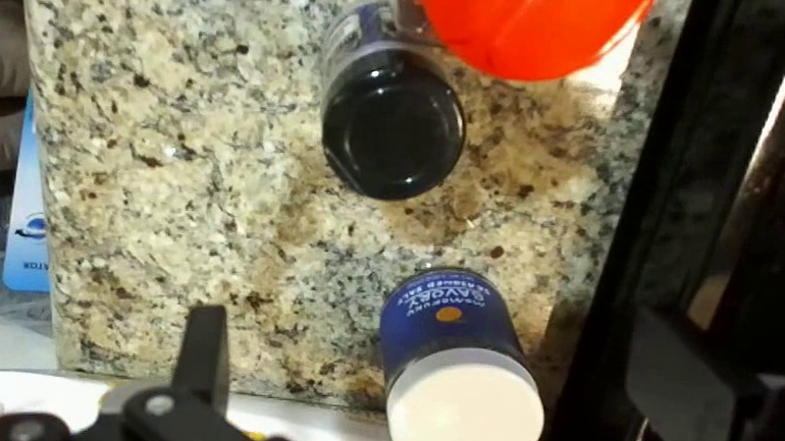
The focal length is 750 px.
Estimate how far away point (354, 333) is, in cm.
39.7
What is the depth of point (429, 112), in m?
0.22
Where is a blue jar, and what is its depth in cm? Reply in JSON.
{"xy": [453, 354], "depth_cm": 31.3}
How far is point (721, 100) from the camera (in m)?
0.30
